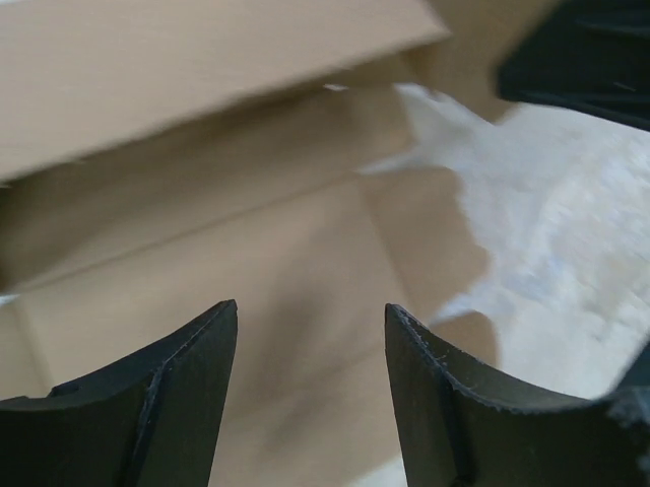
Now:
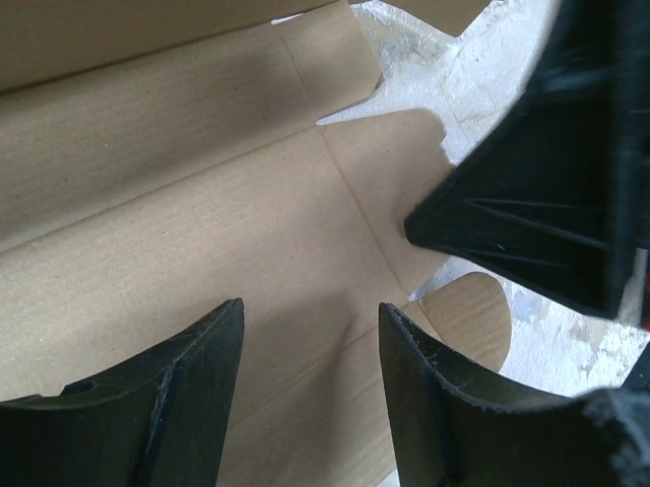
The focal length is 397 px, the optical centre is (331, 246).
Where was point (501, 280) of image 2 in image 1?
[510, 266]
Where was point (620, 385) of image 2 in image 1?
[636, 350]
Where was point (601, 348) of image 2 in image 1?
[615, 318]
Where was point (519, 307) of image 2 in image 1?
[529, 289]
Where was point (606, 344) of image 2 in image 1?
[620, 314]
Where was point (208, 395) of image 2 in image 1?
on the gripper
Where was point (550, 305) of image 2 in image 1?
[560, 284]
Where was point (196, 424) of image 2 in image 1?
on the gripper
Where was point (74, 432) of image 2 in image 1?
on the gripper
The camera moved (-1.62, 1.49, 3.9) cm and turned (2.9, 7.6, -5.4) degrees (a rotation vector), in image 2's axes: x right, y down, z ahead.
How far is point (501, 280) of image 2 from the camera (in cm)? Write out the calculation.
In image 1: (510, 266)
Lens distortion: small
Corrected for the turn = (510, 266) rotated by (-2.9, -7.6, 5.4) degrees = (447, 298)
Parallax in x = 447 - 501 = -54 px
Pixels from centre = 447 - 331 = 116 px
Depth = (focal length × move right - pixels from centre × move ahead) / parallax = (397 × (-1.62) - 116 × 3.9) / (-54) = (-643.14 - 452.4) / (-54) = -1095.54 / (-54) = 20.3 cm
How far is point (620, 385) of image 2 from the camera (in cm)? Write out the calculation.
In image 1: (636, 350)
Lens distortion: small
Corrected for the turn = (636, 350) rotated by (-2.9, -7.6, 5.4) degrees = (553, 386)
Parallax in x = 553 - 620 = -67 px
Pixels from centre = 553 - 331 = 222 px
Depth = (focal length × move right - pixels from centre × move ahead) / parallax = (397 × (-1.62) - 222 × 3.9) / (-67) = (-643.14 - 865.8) / (-67) = -1508.94 / (-67) = 22.5 cm
